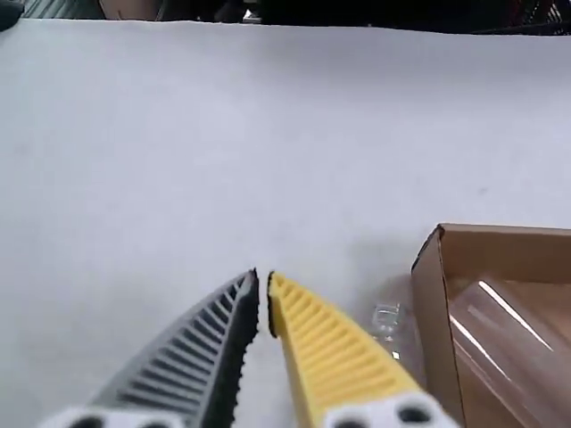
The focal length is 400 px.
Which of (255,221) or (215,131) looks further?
(215,131)

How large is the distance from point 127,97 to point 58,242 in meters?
0.134

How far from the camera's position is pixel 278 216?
0.260 meters

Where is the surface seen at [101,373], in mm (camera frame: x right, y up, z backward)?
(-93, -81, -206)

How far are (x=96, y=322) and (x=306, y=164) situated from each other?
16.4 cm

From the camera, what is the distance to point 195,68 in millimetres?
345

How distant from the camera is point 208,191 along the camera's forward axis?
271 millimetres

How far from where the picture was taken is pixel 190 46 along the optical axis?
0.362 meters

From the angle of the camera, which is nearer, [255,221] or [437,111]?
[255,221]

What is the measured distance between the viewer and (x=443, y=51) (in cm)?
36.0

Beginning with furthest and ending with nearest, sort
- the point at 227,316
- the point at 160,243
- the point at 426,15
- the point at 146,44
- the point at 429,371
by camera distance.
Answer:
the point at 426,15 → the point at 146,44 → the point at 160,243 → the point at 429,371 → the point at 227,316

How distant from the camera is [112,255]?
0.244 meters

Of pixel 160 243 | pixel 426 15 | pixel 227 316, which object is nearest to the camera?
pixel 227 316

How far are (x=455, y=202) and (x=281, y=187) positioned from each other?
0.116 meters

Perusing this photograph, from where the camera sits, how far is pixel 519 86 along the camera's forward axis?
334mm

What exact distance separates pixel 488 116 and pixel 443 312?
20.0 cm

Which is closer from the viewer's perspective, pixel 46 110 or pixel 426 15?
pixel 46 110

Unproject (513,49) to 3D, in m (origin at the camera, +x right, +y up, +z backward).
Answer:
(0.206, 0.148, -0.363)

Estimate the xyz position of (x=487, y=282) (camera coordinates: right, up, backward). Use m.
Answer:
(0.118, -0.039, -0.234)

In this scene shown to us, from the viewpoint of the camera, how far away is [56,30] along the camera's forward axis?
1.230ft

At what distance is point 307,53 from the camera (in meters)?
0.358

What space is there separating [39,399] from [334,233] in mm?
180

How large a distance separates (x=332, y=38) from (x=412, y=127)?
0.410ft
